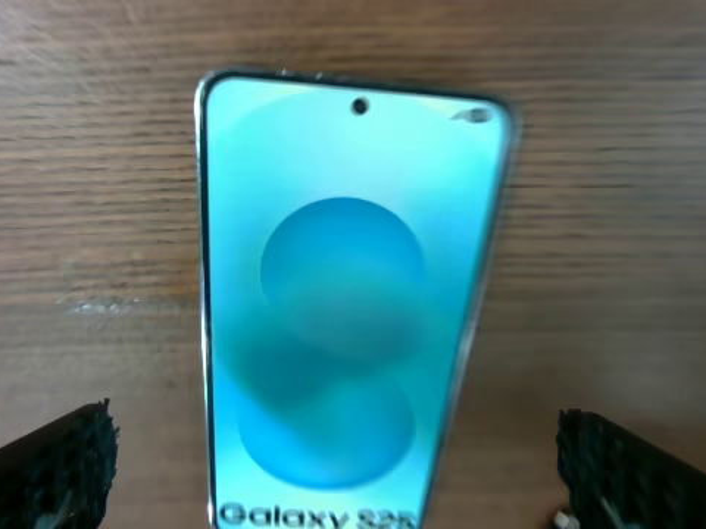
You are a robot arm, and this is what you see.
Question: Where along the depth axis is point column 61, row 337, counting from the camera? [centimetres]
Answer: 13.4

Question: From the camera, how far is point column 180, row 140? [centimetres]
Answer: 11.4

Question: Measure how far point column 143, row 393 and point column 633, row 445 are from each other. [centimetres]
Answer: 12.7

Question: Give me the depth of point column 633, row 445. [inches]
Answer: 3.1

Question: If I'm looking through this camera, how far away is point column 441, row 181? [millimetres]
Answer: 113

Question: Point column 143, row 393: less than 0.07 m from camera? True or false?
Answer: false

